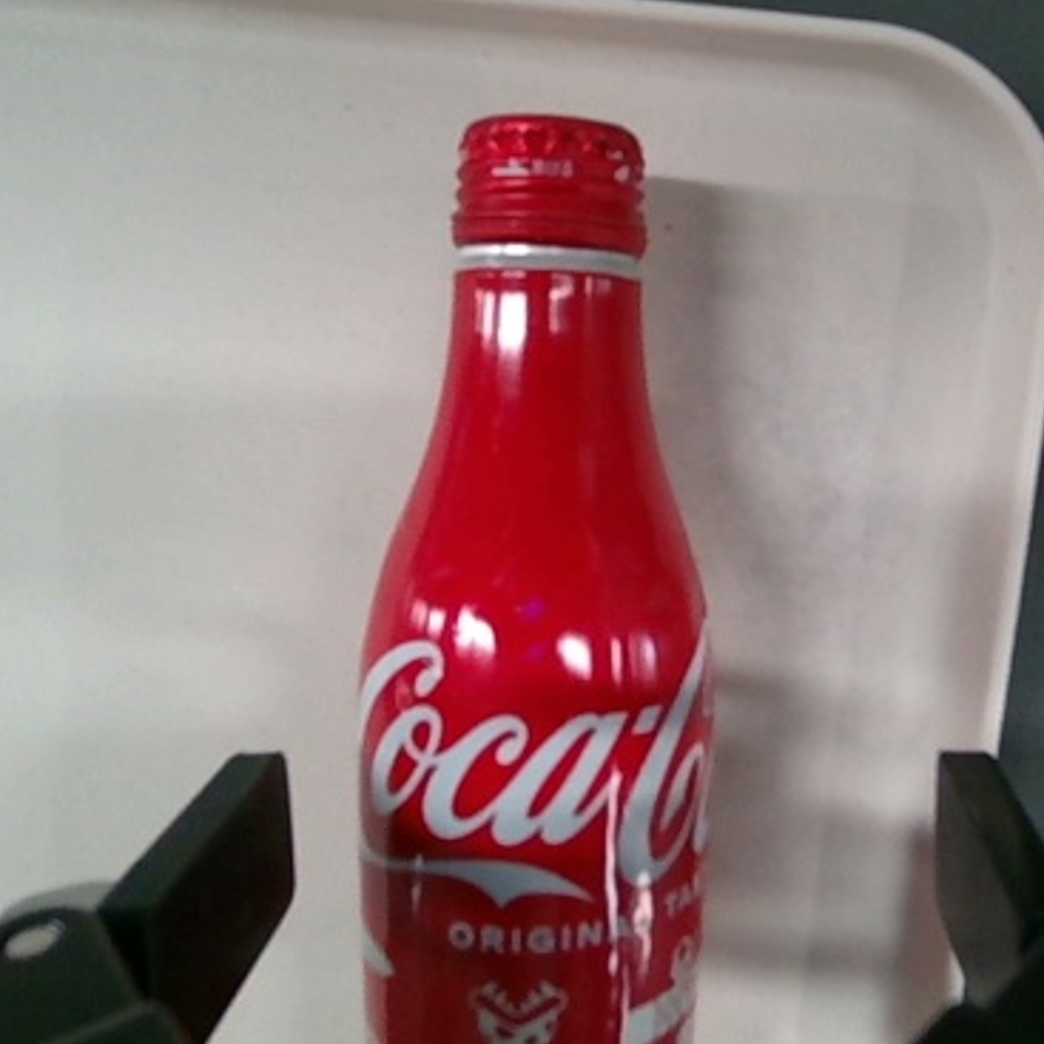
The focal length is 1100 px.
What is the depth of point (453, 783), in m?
0.134
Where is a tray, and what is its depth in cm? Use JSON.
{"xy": [89, 283], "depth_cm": 19.4}
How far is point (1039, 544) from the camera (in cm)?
18.7
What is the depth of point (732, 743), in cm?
19.0
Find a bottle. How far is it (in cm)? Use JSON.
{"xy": [530, 652], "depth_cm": 13.3}
